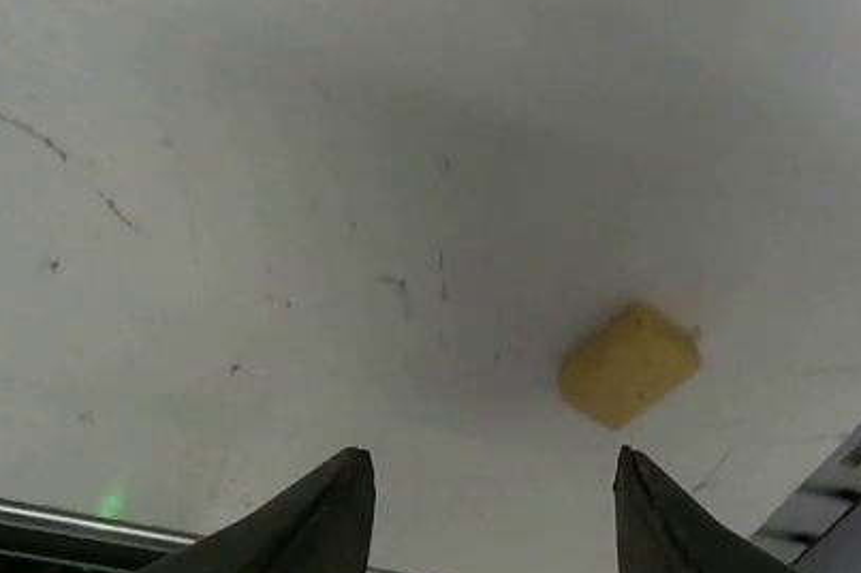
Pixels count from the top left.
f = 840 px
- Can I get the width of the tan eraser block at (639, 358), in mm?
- 34 millimeters
